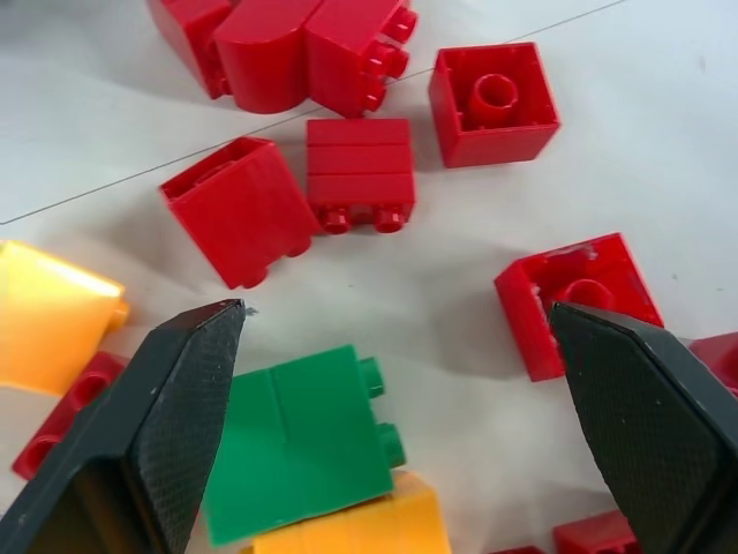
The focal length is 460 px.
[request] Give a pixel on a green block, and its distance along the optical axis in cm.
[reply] (302, 444), 10.3 cm
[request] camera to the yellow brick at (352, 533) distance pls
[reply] Close to 9.8 cm.
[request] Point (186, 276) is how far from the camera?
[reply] Somewhere near 14.0 cm.
